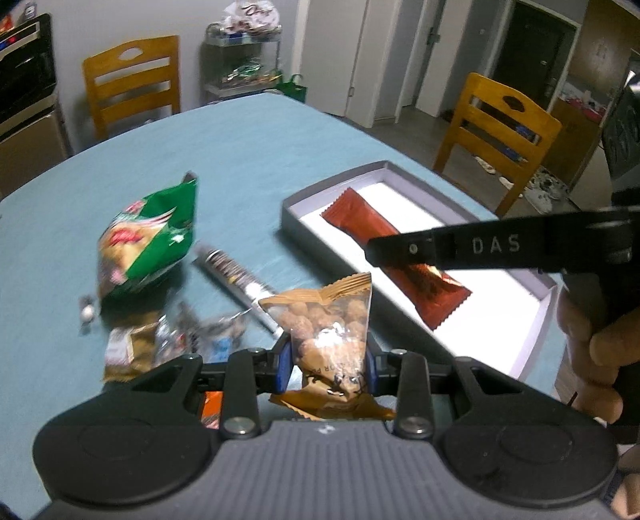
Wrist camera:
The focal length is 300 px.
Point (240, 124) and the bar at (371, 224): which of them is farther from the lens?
point (240, 124)
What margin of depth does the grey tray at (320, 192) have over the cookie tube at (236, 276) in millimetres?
94
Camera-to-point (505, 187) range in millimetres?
2106
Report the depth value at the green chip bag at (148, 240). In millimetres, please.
206
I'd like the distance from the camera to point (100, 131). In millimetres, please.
878
